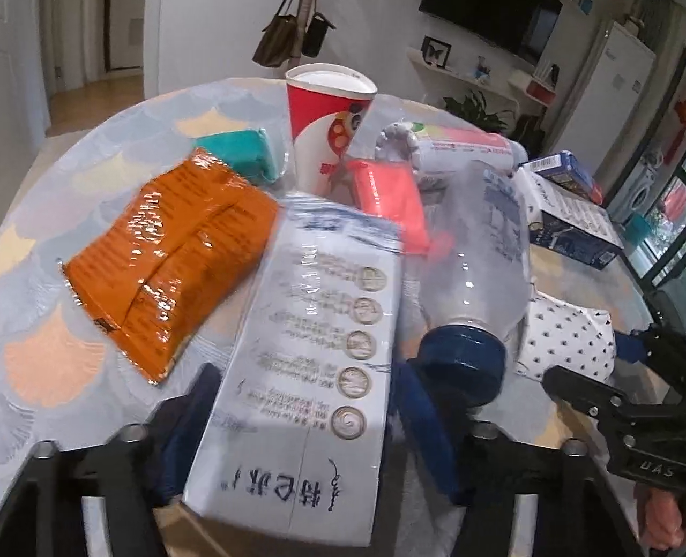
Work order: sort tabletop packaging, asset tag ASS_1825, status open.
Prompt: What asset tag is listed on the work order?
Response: The asset tag listed is ASS_1825.

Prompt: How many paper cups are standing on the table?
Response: There is one paper cup on the table.

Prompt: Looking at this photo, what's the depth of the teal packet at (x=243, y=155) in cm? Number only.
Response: 17.8

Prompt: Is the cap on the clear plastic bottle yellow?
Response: No, it's dark blue.

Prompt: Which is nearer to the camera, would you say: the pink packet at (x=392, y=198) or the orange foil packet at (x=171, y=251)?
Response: orange foil packet

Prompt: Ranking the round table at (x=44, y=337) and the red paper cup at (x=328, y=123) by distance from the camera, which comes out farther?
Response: red paper cup

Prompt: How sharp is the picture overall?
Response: Somewhat soft and grainy.

